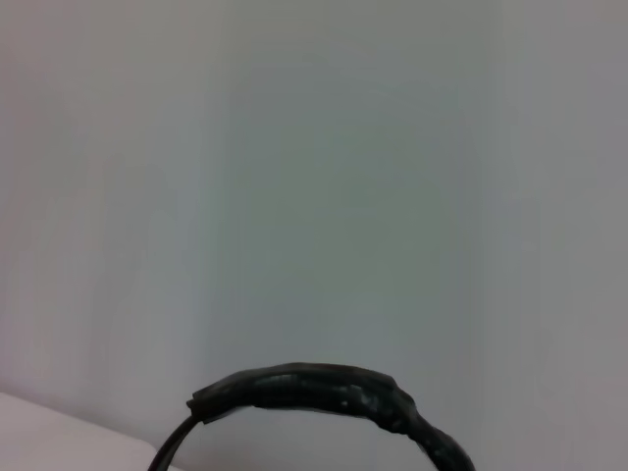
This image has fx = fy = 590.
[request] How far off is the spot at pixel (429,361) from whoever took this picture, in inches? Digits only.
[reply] 19.1
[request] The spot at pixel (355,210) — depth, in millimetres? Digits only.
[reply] 510
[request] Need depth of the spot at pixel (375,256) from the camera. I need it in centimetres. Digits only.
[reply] 50.3
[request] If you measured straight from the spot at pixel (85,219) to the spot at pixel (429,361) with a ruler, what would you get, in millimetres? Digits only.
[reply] 416
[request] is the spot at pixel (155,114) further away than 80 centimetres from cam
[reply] no
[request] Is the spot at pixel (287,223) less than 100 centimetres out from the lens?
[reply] yes
